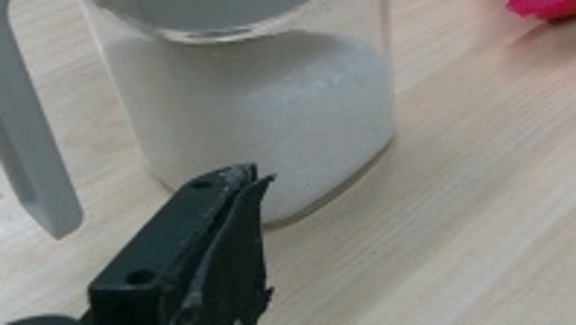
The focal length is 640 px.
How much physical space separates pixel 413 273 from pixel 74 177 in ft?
0.389

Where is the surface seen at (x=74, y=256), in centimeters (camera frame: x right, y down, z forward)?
(-5.9, 2.7, 19.5)

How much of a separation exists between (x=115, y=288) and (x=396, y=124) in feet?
0.539

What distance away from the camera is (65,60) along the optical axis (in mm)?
287

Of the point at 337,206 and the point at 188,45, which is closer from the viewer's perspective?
the point at 188,45

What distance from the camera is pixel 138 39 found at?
0.524ft

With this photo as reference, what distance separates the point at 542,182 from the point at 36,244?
153 millimetres

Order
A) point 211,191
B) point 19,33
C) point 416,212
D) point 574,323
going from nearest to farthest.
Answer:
point 211,191 → point 574,323 → point 416,212 → point 19,33

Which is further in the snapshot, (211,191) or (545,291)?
(545,291)

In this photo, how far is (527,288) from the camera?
0.523 ft

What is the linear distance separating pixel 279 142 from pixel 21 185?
0.200ft

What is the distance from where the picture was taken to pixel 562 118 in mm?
212

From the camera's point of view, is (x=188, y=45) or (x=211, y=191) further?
(x=188, y=45)

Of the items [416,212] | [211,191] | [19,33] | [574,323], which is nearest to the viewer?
[211,191]

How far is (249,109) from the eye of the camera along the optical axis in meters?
0.164

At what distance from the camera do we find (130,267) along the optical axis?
74mm

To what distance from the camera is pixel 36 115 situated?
15.1 cm

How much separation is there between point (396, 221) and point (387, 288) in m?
0.025

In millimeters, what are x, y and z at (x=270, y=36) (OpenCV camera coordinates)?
(-3, -29, 151)

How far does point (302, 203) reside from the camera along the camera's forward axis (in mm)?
185

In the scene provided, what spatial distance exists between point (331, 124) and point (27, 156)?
0.243 ft

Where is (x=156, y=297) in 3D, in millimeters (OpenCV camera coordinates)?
(-13, 14, 69)

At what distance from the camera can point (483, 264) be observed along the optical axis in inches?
6.59
